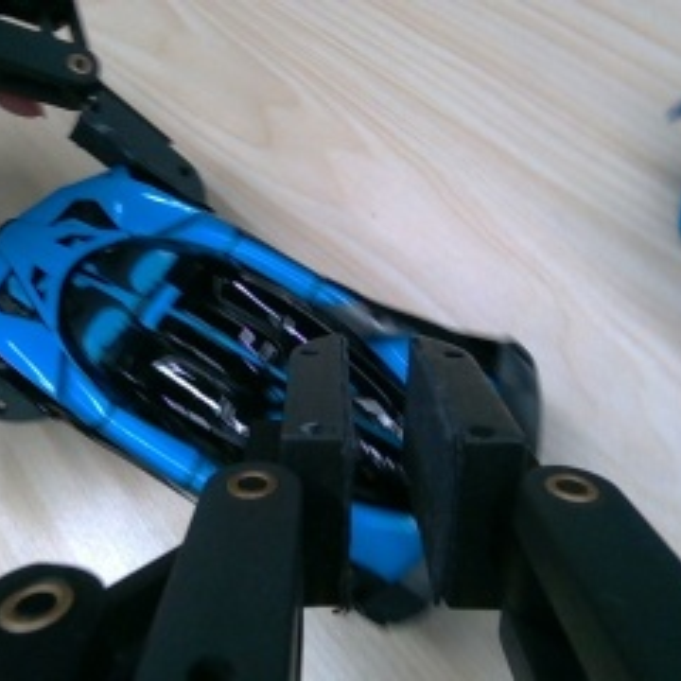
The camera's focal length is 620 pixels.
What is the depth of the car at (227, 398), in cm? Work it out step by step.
Real size ≈ 6.2 cm
Edges: (186, 491), (289, 260)
Size in pixels = √((289 - 186)² + (491 - 260)²) = 253 px
Distance from the camera = focal length · real size / size in pixels = 620 · 6.2 / 253 = 15.2 cm
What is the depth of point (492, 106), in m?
0.222
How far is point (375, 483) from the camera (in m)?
0.119
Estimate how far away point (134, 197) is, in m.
0.166
